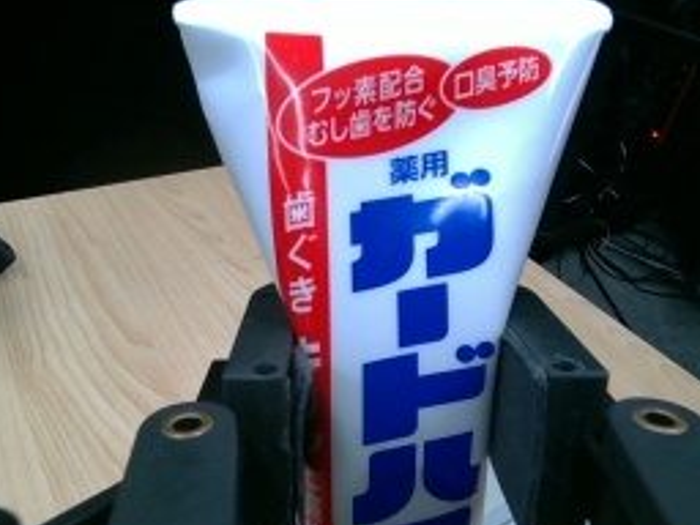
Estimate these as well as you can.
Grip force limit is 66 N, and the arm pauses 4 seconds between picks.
Which is closer to the camera if you compare pixel column 613, row 88 and the white toothpaste tube @ column 406, row 228? Answer: white toothpaste tube @ column 406, row 228
Can you tell how far pixel column 575, row 181 is from the camera, in cm? Number only. Answer: 174.4
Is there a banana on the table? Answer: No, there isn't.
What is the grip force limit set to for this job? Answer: 66 N
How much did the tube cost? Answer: I can't tell from the photo.
Guess how far pixel column 433, row 285 is from the lens. Answer in cm. Number only. Answer: 8.0
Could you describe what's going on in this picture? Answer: A black gripper has its jaws on either side of a white tube with red and blue Japanese lettering. Behind it is a light wood-grain tabletop. The background is dark, with some tangled cables on the right.
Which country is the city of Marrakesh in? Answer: Marrakesh is in Morocco.
